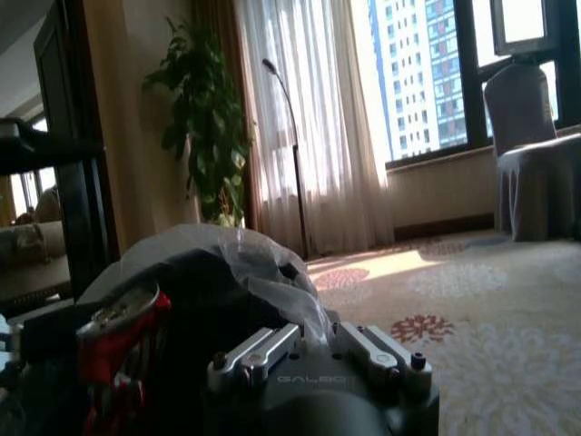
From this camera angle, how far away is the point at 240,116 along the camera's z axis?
7.933 ft

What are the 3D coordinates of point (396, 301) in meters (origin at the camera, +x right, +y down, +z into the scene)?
(0.447, 0.249, 1.274)

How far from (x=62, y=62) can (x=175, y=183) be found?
117.4 centimetres

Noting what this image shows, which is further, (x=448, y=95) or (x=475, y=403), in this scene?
(x=448, y=95)

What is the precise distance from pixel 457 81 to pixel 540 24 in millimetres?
552

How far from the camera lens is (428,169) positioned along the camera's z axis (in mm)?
2379

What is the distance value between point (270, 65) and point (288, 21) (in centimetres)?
48.0

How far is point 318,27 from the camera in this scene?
8.569 ft

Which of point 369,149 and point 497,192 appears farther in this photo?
point 369,149

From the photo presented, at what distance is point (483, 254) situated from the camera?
1.642 meters

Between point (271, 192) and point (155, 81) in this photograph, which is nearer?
point (155, 81)

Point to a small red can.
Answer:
[122,332]

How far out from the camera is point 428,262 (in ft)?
5.633

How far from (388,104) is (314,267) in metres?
1.285

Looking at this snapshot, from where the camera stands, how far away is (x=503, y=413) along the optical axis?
23.48 inches

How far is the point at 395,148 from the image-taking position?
2.595m

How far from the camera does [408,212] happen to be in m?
2.471

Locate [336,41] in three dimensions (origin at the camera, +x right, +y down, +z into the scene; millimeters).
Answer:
(374, -1182, 2533)
